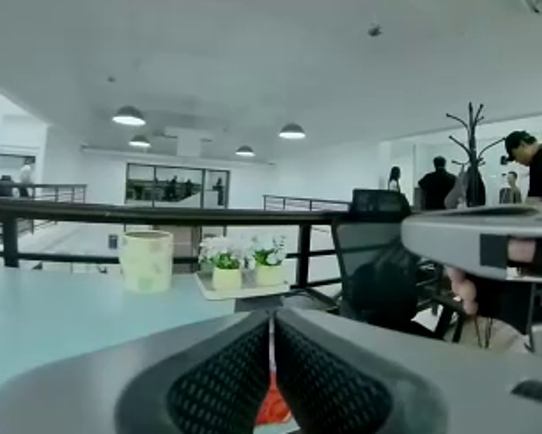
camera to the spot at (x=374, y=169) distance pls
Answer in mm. The spot at (x=374, y=169) sits about 4959 mm away.
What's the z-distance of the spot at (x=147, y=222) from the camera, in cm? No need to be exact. About 108 cm from the camera.
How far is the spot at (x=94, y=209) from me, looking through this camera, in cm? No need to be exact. Roughly 98 cm.
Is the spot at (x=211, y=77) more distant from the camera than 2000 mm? Yes
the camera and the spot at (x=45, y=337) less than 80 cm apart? Yes
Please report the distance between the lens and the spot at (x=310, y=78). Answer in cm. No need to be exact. Looks like 429 cm.
